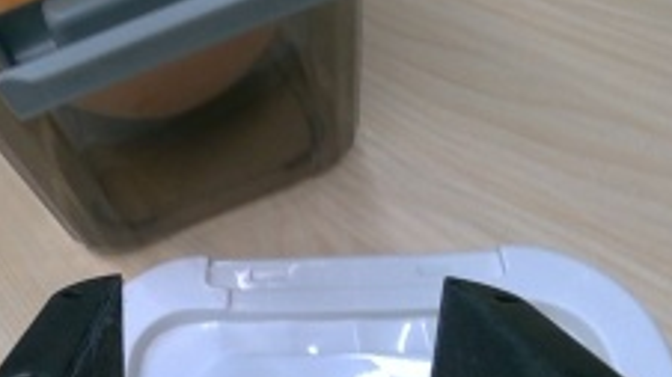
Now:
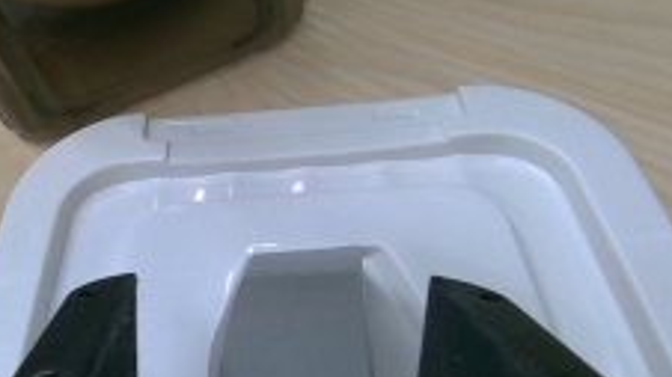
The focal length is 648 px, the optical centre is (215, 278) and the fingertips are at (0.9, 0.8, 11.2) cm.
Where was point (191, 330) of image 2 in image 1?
out of view
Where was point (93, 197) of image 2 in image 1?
[161, 337]
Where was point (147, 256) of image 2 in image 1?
out of view
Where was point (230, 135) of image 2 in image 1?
[286, 283]
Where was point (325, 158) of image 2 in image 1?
[374, 313]
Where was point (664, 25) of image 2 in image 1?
out of view
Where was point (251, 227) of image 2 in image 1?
out of view
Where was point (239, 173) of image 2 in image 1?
[294, 322]
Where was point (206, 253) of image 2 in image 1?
out of view
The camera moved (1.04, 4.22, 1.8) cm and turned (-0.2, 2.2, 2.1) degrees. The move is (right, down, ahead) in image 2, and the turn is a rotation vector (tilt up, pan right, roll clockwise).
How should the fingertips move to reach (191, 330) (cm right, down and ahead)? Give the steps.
Match in image 1: out of view, so can't triangulate
Estimated depth ≈ 16.1 cm
Right of the camera = (x - centre x) × depth / focal length = (191 - 215) × 16.1 / 648 = -0.6 cm
Down from the camera = (y - centre y) × depth / focal length = (330 - 278) × 16.1 / 648 = 1.3 cm
Offset = (right, down, depth) - fingertips = (-0.6, 1.3, 16.1) - (0.9, 0.8, 11.2) = (-1.5, 0.5, 4.9) cm
Between the fingers? no
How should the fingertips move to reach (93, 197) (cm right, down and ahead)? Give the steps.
Match in image 1: (161, 337)
Lens distortion: small
Without the rotation = (161, 337) rotated by (0.2, -2.2, -2.1) degrees = (138, 337)
Disparity in y = 337 - 197 = 140 px
Pixels from centre = 337 - 278 = 59 px
Depth = (focal length × move down - pixels from centre × move ahead) / disparity = (648 × 4.22 - 59 × 1.8) / 140 = (2734.56 - 106.2) / 140 = 2628.36 / 140 = 18.8 cm
Right of the camera = (x - centre x) × depth / focal length = (93 - 215) × 18.8 / 648 = -3.5 cm
Down from the camera = (y - centre y) × depth / focal length = (197 - 278) × 18.8 / 648 = -2.4 cm
Offset = (right, down, depth) - fingertips = (-3.5, -2.4, 18.8) - (0.9, 0.8, 11.2) = (-4.4, -3.2, 7.6) cm
Between the fingers? no
